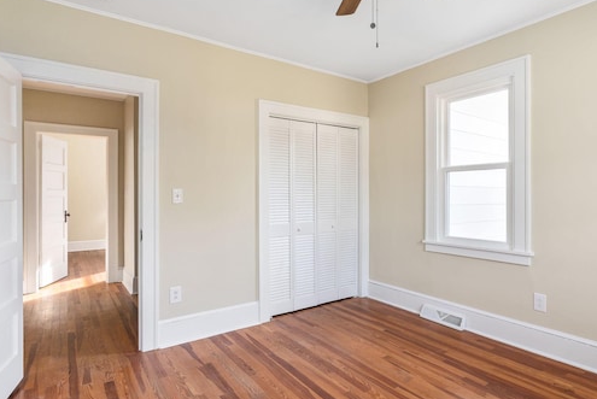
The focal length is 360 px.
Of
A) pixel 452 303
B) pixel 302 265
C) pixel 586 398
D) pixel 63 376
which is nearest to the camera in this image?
pixel 586 398

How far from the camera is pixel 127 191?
5013mm

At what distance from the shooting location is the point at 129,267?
489 cm

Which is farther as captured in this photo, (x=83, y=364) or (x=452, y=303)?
(x=452, y=303)

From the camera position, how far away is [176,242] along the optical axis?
3.07 meters

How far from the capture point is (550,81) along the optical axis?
2.53 meters

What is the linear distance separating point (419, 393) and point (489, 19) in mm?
2730

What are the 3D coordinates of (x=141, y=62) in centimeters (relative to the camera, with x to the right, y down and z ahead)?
(-121, -108, 294)

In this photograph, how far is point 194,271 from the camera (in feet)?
10.4

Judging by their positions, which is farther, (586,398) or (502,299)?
(502,299)

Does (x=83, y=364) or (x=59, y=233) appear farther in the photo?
(x=59, y=233)

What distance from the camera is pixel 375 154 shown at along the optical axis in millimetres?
4144

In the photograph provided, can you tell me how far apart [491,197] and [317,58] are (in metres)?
2.11

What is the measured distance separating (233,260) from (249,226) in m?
0.35

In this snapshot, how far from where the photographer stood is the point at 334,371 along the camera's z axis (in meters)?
2.49

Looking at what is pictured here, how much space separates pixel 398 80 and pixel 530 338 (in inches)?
109

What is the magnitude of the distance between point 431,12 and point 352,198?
2145mm

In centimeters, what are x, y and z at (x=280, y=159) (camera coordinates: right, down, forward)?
(-17, -40, 367)

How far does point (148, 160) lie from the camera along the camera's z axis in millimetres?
2951

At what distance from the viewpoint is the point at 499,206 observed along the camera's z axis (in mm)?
2934

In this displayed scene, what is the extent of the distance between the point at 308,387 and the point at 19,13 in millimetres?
3094

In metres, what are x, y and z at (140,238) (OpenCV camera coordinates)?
(-1.24, 0.31, 2.97)

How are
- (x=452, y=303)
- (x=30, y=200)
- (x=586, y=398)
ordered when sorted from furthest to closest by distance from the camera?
(x=30, y=200), (x=452, y=303), (x=586, y=398)
